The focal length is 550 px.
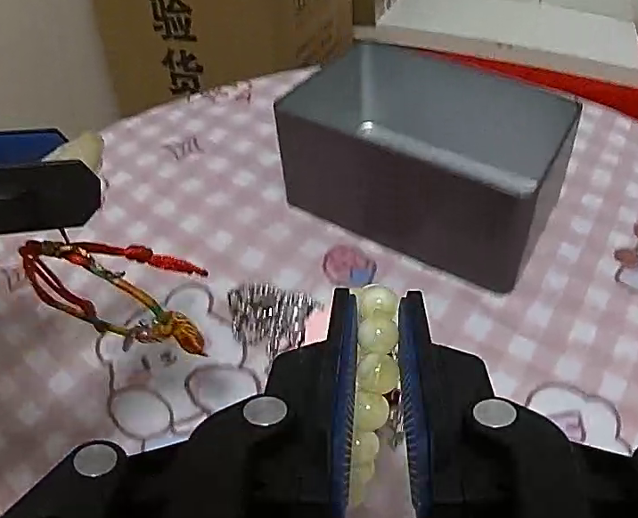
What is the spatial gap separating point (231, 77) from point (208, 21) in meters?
0.11

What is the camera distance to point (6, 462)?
215 millimetres

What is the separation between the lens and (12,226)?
0.12 m

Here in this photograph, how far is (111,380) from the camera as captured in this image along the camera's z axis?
0.25m

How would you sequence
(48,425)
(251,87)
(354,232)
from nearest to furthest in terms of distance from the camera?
1. (48,425)
2. (354,232)
3. (251,87)

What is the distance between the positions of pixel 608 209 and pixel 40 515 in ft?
1.05

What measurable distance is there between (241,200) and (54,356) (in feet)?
0.46

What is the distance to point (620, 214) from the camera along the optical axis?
11.53 inches

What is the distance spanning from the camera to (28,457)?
0.22 m

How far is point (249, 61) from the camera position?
907 mm

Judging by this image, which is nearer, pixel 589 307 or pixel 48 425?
pixel 48 425

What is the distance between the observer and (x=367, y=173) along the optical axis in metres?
0.26

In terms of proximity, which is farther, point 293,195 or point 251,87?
point 251,87

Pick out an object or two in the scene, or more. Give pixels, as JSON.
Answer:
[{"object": "yellow bead bracelet", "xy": [376, 357]}]

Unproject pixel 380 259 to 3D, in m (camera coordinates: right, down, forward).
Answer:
(0.032, 0.000, 0.287)

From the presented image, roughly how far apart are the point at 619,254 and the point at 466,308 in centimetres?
9.8

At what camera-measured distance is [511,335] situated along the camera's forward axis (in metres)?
0.25

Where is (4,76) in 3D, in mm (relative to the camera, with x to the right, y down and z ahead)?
(-587, -307, 854)
